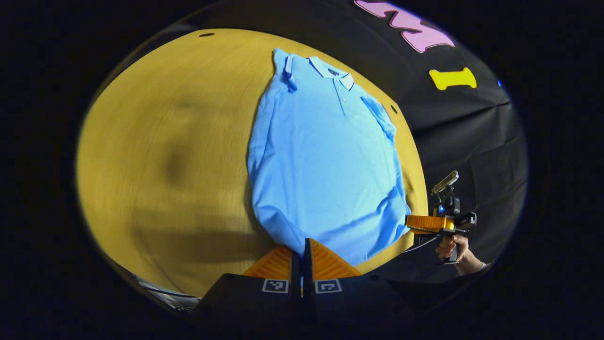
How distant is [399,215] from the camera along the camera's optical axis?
24.5cm

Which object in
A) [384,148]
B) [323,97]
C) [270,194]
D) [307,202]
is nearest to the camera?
[270,194]

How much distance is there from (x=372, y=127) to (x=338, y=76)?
0.201 m

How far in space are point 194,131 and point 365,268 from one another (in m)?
0.325

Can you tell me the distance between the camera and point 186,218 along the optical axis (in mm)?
97

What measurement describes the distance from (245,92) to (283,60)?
17.8 centimetres

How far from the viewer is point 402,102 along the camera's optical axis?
2.002 ft

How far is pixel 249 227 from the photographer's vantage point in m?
0.125

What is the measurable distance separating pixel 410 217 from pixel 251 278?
1.101 feet

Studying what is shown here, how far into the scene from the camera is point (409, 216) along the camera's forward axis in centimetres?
26.0

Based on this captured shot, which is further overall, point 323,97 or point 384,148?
point 384,148

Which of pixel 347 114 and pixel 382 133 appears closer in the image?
pixel 347 114

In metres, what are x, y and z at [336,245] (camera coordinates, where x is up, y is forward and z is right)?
(-0.106, 0.169, 0.044)

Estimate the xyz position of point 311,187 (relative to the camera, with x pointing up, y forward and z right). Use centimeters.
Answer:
(-2.0, 17.5, 1.1)

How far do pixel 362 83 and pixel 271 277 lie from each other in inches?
25.52

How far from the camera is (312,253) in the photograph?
104 millimetres

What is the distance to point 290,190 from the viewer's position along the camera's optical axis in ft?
0.520

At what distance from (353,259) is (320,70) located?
460 mm

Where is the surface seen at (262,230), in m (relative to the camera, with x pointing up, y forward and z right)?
(-0.063, 0.131, -0.037)

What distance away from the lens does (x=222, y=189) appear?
12.4 cm

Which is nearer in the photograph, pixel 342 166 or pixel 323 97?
pixel 342 166

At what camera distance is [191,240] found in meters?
0.092

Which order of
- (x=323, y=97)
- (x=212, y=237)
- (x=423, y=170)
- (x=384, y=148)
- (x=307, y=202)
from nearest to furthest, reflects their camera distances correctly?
(x=212, y=237) → (x=307, y=202) → (x=323, y=97) → (x=384, y=148) → (x=423, y=170)
